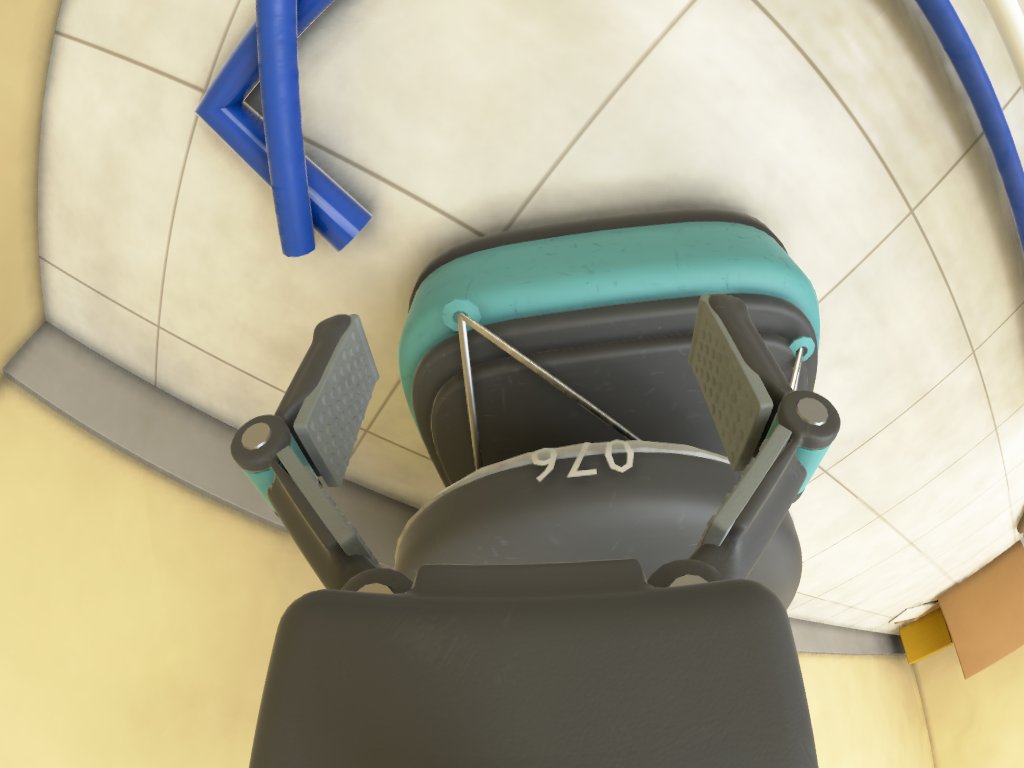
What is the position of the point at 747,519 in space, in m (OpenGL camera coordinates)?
(0.041, -0.023, -0.073)

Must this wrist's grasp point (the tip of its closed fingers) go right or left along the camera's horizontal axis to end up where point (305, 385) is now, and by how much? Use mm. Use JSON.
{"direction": "left", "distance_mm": 55}

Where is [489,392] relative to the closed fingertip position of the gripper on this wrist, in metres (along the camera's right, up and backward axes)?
(-0.023, -0.021, -0.240)

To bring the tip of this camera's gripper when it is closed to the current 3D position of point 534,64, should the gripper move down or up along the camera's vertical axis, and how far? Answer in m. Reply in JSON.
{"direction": "up", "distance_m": 0.268}

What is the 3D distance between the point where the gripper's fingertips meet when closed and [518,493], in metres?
0.137

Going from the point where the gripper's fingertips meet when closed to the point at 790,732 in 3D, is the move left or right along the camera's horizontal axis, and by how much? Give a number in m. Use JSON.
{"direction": "right", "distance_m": 0.026}

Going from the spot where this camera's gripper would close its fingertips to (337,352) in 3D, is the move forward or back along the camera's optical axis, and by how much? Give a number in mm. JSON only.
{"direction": "back", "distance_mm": 18}

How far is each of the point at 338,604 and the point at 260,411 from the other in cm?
71.6

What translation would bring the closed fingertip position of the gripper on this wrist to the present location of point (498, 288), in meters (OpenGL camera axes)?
(-0.016, 0.061, -0.235)

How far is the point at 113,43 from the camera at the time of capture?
289 millimetres

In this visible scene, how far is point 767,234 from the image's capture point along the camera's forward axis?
0.393 metres

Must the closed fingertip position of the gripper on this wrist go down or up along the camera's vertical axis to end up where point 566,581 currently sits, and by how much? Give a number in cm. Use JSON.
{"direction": "down", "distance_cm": 4.1}

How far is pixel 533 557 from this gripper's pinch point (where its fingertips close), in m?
0.163

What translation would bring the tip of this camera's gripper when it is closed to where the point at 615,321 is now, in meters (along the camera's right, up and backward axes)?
(0.072, 0.032, -0.211)

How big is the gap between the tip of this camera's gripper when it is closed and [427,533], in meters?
0.186

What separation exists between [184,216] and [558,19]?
1.512 feet

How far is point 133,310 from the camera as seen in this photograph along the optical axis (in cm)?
53.7

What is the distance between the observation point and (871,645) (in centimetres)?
159.2

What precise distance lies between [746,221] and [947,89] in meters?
0.332

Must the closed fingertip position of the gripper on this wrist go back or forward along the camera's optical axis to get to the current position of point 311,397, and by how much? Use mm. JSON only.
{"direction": "back", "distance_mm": 30}
